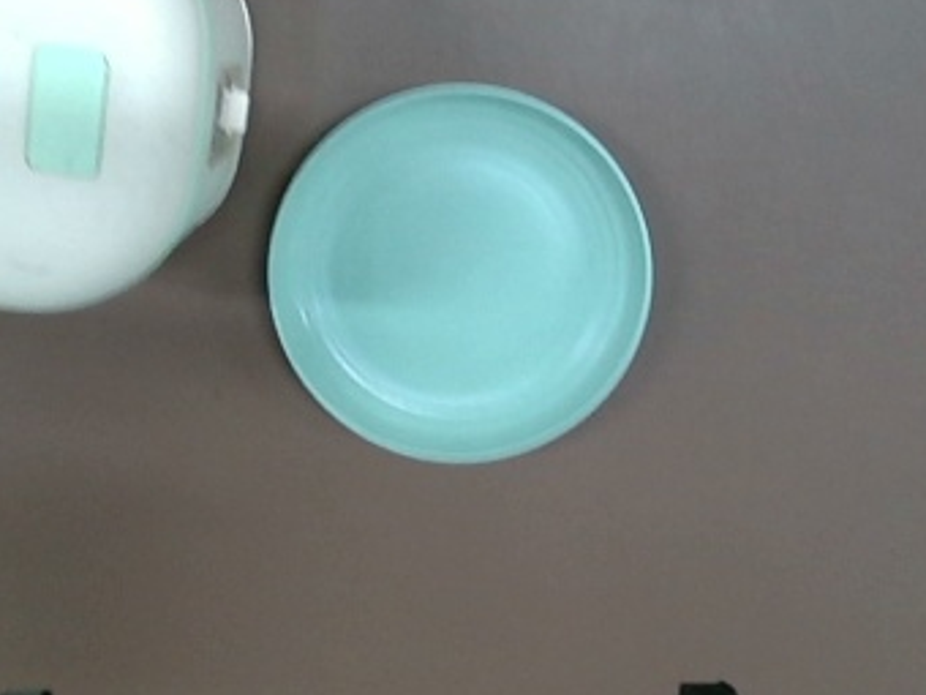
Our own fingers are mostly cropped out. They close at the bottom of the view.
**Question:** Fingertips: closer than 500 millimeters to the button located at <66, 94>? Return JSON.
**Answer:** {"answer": true}

